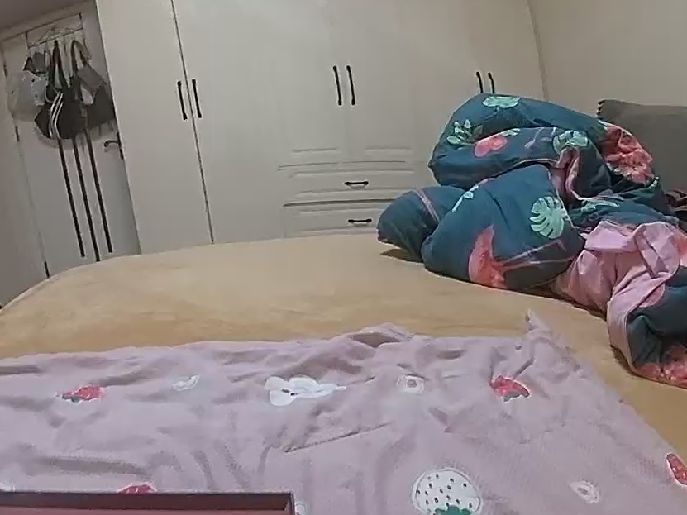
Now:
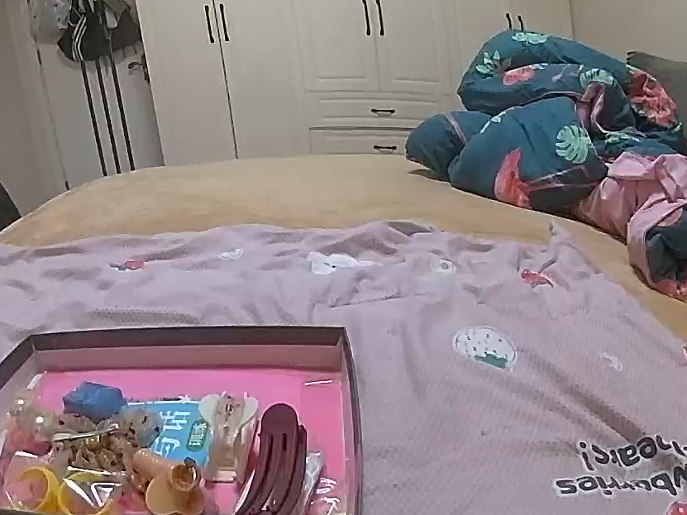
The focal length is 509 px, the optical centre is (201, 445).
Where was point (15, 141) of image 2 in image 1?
out of view
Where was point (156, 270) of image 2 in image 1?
[110, 402]
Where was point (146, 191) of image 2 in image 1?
[113, 287]
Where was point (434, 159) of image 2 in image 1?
[407, 239]
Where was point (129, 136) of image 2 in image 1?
[106, 218]
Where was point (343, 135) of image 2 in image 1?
[317, 210]
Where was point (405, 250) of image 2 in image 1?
[370, 364]
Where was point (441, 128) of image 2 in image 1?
[412, 207]
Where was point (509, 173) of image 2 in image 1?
[483, 252]
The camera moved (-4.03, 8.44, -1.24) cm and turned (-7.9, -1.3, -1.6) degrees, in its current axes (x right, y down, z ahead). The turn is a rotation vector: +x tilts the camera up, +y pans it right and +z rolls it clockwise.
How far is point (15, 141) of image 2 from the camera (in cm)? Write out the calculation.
Match in image 1: out of view, so can't triangulate
Estimated depth ≈ 268.2 cm
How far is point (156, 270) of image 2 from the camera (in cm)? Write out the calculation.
Match in image 1: (110, 402)
Lens distortion: too large to triangulate
Estimated depth ≈ 63.6 cm
